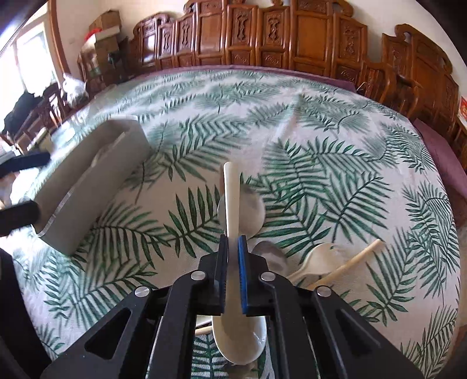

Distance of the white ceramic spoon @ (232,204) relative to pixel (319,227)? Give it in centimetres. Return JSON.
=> {"value_cm": 8.7}
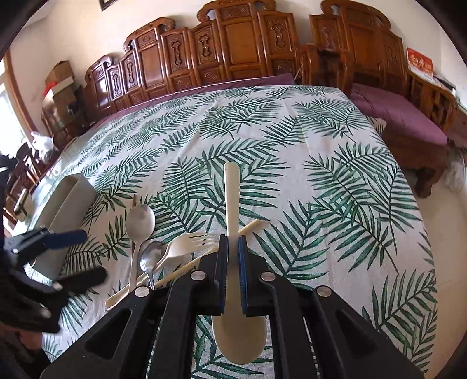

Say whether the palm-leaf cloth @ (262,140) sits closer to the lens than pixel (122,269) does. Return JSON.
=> {"value": false}
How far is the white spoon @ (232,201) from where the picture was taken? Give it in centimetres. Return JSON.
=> {"value_cm": 13.6}
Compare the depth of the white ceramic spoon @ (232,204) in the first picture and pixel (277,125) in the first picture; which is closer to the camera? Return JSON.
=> {"value": "white ceramic spoon @ (232,204) in the first picture"}
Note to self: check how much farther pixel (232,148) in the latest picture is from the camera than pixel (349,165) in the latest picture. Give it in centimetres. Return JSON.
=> {"value_cm": 6.8}
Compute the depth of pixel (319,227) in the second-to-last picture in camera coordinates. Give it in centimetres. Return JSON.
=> {"value_cm": 15.2}
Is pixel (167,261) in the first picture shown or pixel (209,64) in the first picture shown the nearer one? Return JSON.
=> {"value": "pixel (167,261) in the first picture shown"}
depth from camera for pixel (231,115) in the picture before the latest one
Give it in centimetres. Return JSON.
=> {"value_cm": 28.6}
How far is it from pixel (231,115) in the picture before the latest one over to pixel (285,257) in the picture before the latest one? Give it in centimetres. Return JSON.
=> {"value_cm": 24.4}
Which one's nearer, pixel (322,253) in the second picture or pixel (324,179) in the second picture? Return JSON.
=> {"value": "pixel (322,253) in the second picture"}
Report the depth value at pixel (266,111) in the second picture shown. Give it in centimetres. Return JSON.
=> {"value_cm": 34.0}
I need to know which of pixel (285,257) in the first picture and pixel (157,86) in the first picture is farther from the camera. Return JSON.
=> {"value": "pixel (157,86) in the first picture"}
